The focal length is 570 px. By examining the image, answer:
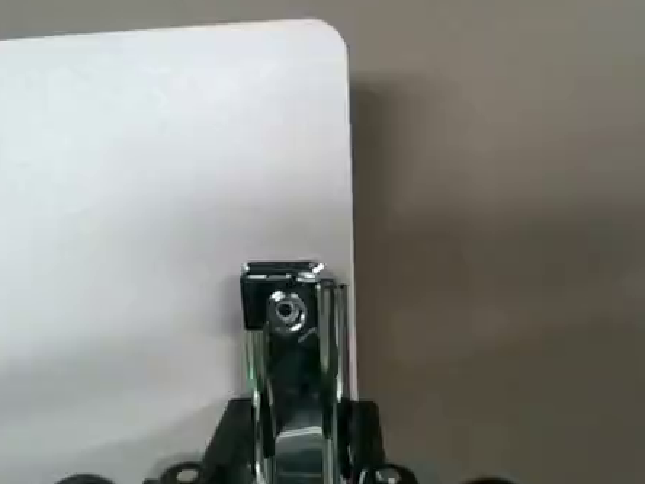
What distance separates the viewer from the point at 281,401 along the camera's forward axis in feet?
0.467

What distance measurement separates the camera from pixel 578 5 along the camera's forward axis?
0.202 metres

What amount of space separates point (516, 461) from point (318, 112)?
0.167 meters

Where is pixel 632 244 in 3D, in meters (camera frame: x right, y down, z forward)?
(0.119, 0.001, 0.213)

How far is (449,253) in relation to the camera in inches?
8.44

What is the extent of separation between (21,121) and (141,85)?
3.2 cm

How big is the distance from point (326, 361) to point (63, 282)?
7.3cm

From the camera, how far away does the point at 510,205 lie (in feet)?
0.694

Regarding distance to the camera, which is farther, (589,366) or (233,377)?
(589,366)

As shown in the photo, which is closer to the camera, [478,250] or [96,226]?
[96,226]

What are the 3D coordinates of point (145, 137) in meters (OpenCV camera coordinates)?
(-0.044, -0.026, 0.141)

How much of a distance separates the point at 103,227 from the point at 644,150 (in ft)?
0.623

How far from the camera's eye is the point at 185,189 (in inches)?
5.70

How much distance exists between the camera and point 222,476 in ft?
0.376

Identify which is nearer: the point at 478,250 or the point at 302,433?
the point at 302,433

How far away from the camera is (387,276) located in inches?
8.51

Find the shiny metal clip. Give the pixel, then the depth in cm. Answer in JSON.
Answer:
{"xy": [289, 313], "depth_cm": 14.1}

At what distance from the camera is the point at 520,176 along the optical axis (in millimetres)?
210
